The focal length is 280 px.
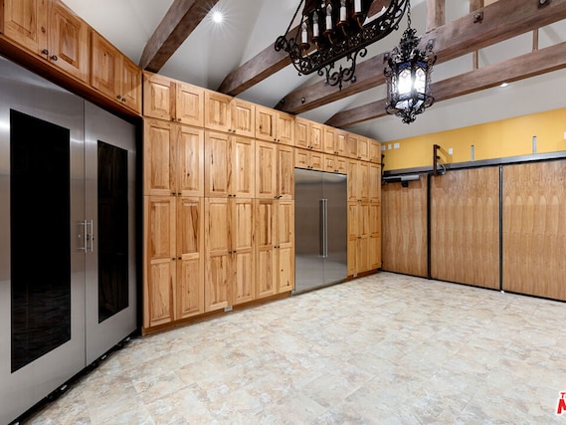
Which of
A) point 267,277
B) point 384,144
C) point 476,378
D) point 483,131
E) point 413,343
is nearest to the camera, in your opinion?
point 476,378

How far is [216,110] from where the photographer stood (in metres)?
3.48

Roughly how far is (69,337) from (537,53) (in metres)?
5.42

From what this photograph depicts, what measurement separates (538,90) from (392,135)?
2.29 metres

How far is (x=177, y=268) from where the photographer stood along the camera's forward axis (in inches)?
124

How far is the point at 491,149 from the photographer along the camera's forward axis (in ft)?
15.2

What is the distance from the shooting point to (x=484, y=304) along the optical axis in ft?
12.9

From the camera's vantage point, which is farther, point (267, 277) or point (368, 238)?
point (368, 238)

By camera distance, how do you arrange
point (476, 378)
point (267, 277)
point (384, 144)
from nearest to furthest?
point (476, 378)
point (267, 277)
point (384, 144)

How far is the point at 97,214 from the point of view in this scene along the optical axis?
242 cm

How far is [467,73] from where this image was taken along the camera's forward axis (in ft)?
12.2

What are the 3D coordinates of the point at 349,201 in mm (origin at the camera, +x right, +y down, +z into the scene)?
(1244, -205, 5180)

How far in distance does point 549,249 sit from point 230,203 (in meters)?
4.70

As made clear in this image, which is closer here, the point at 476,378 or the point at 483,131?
the point at 476,378

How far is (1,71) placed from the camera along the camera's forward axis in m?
1.63

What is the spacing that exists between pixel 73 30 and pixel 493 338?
4644 millimetres

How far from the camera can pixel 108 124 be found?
2546 millimetres

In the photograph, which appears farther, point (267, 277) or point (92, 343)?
point (267, 277)

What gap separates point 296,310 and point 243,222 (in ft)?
4.57

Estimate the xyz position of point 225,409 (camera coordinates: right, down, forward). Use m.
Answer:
(-0.39, 1.33, 1.88)

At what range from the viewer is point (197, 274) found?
10.8 feet

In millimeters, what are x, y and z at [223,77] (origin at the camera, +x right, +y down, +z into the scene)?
(-800, -1815, 3740)

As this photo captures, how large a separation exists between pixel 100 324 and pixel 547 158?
5974 mm
